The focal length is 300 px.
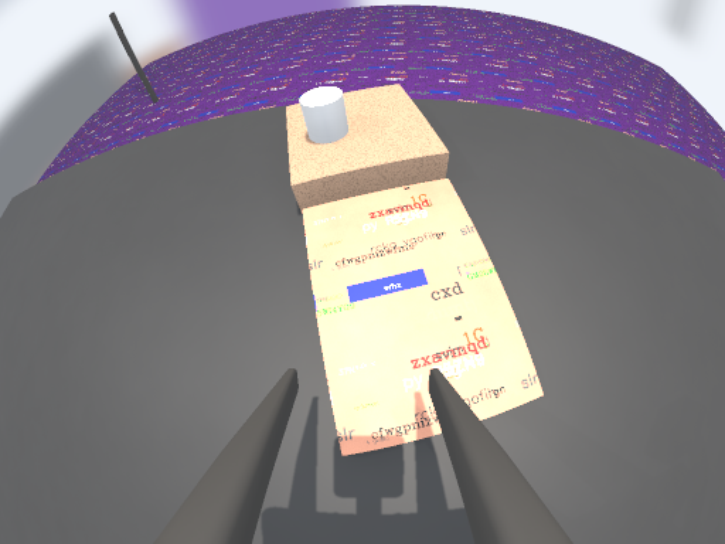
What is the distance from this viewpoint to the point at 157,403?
0.174 meters

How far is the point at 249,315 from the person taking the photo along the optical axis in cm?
20.4

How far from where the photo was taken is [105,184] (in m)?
0.336

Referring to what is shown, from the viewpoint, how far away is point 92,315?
0.219m

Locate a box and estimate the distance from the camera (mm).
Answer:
(367, 149), 226 mm

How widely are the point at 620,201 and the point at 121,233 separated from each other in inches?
21.96

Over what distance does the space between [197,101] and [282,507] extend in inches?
100.72

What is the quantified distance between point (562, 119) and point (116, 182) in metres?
0.640

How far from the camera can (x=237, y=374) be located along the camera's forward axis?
183 mm

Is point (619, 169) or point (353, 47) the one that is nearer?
point (619, 169)

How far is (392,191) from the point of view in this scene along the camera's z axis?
0.234 metres

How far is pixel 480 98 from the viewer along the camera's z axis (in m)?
1.395

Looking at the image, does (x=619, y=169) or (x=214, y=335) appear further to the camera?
(x=619, y=169)

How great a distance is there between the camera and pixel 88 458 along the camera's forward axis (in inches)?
5.80

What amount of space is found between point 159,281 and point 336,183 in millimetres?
182

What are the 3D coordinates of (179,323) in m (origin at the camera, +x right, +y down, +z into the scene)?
(-0.147, 0.041, 0.206)

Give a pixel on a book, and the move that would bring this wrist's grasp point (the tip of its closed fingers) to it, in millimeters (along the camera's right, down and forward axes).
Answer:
(409, 315), offset (29, -19, 63)

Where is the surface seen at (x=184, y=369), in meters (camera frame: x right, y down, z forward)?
(-0.133, 0.072, 0.187)

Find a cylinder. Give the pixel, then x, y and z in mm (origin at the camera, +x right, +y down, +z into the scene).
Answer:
[324, 114], at (-29, -123, 209)

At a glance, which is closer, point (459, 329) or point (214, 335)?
point (459, 329)
